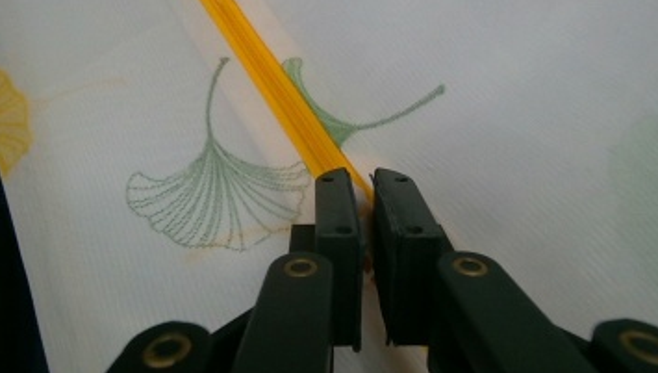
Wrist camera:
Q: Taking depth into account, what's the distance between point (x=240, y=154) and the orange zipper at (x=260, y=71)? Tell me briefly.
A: 3.2 cm or so.
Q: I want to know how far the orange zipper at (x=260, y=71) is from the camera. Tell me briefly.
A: 14.1 cm from the camera.
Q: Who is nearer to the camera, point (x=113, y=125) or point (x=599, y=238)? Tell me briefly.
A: Point (x=599, y=238) is nearer.
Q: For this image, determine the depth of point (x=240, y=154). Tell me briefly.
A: Maybe 13.1 cm.
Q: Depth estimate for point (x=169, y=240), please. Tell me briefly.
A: About 11.1 cm from the camera.
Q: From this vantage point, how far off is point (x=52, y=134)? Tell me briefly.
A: I'd estimate 13.7 cm.
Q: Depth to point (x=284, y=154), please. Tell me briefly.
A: About 12.7 cm.
